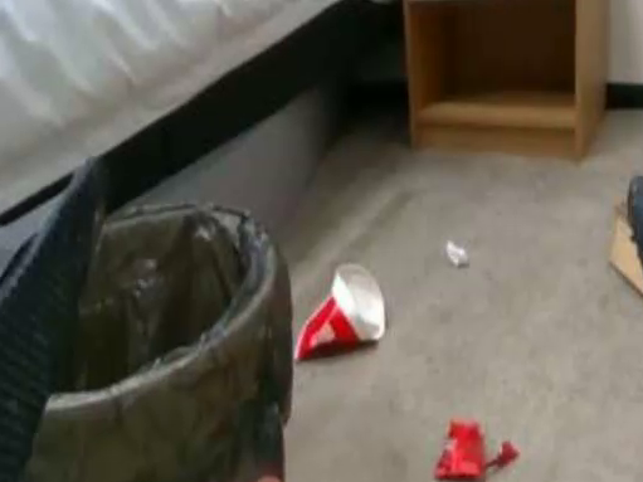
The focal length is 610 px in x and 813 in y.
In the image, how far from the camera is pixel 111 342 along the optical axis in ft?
1.940

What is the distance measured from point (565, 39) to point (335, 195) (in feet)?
1.994

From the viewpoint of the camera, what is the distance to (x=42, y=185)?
72.9 cm

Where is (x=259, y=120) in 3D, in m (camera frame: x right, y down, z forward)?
(-0.113, -0.165, 1.101)

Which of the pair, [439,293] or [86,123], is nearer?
[86,123]

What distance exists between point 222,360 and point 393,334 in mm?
504

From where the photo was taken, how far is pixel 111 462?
15.59 inches

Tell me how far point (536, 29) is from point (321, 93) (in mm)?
520

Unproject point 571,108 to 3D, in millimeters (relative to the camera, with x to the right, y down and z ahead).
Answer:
(537, -214, 1301)

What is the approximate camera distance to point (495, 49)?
148.9cm

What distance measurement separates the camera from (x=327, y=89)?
148.3 cm

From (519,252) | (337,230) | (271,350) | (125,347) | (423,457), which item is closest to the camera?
(271,350)

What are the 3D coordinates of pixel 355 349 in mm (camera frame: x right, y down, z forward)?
(46, 113, 866)

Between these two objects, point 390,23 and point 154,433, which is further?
point 390,23

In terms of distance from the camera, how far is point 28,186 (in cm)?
71.4

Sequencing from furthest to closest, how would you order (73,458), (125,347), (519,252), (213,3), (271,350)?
(519,252) → (213,3) → (125,347) → (271,350) → (73,458)

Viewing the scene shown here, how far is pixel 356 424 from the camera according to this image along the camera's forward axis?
74.7 centimetres

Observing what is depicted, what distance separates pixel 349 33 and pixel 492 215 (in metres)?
0.427

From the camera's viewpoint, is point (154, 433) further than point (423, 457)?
No

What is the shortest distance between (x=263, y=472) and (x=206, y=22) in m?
0.589

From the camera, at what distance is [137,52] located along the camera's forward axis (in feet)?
2.593

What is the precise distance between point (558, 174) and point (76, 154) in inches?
35.95

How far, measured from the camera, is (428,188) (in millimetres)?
1260
